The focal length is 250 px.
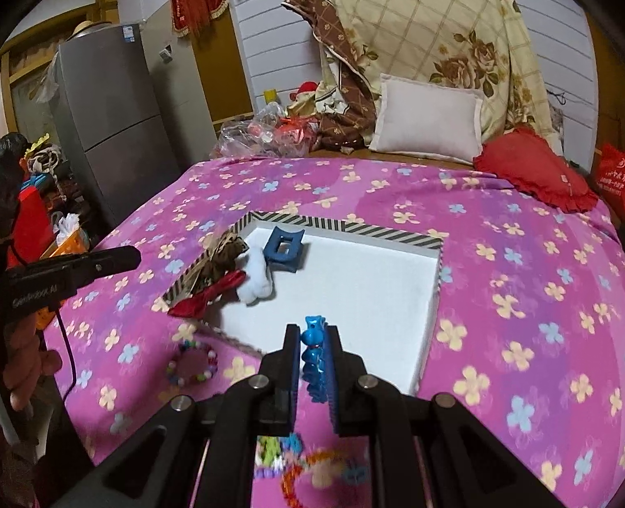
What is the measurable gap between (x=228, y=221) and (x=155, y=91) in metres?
1.71

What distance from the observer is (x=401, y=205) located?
453mm

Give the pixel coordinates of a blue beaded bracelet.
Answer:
(313,352)

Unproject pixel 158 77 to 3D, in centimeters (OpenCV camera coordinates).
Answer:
(-109.6, -130.6, 122.4)

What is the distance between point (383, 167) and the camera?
60.7 centimetres

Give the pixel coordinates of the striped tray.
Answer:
[344, 227]

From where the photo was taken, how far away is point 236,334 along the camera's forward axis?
28.2 cm

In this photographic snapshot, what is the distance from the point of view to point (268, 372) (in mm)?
81

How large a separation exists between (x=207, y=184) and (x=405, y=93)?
788 millimetres

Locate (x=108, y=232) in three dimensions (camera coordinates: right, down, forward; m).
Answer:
(-1.167, -0.141, 1.090)

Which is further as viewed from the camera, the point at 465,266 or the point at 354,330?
the point at 465,266

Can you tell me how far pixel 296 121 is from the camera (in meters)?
0.93

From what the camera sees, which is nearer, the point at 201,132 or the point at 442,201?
the point at 442,201

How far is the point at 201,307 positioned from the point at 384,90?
39.35 inches

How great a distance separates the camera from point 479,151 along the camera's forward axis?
2.173 feet

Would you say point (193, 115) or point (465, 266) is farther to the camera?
point (193, 115)

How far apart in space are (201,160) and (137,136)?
1.936 ft

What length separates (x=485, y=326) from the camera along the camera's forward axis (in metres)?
0.23

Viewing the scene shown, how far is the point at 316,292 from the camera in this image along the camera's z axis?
31.6 cm
